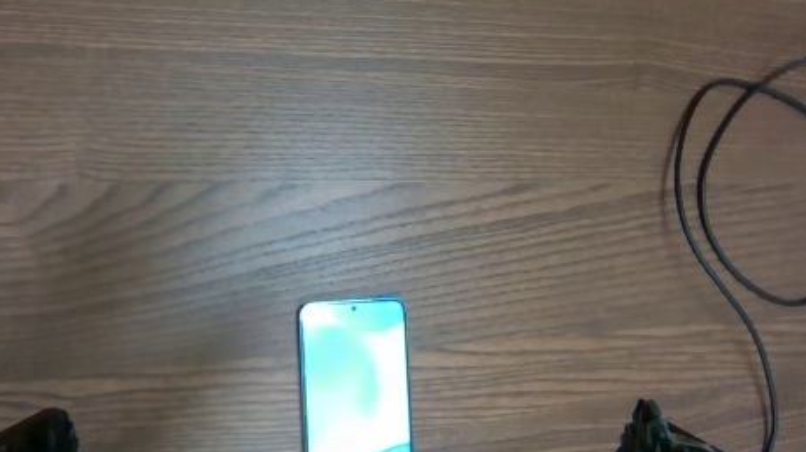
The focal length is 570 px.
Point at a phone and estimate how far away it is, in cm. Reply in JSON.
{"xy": [347, 449], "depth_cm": 38.7}
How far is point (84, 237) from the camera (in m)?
0.361
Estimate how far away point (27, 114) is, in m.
0.358
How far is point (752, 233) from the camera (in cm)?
49.7
